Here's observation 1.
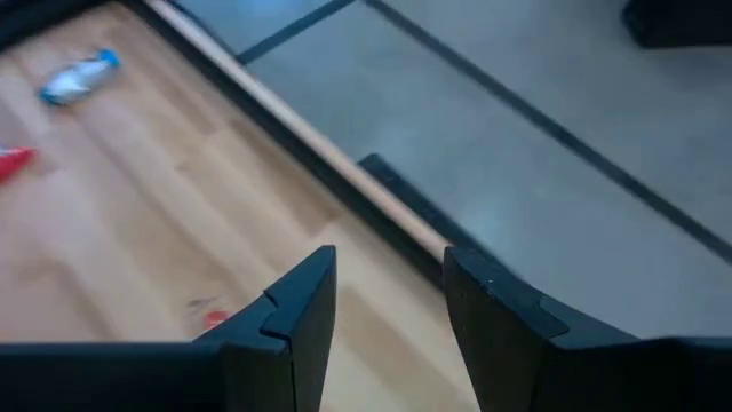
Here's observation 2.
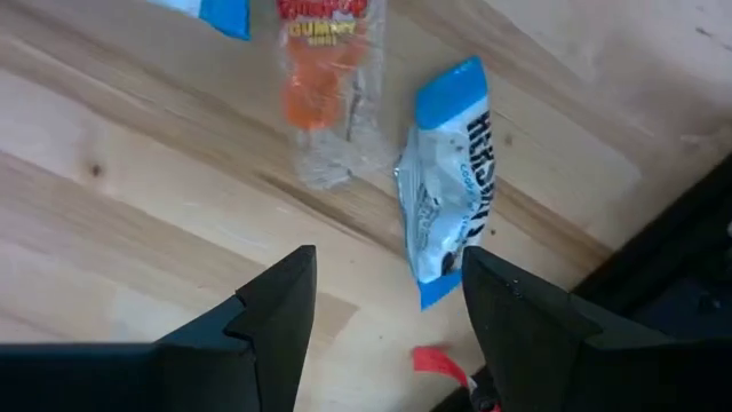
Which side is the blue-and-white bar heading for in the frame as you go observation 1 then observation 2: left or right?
right
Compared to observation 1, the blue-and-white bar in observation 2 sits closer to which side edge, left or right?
right
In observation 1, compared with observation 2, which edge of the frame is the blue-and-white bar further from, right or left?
right
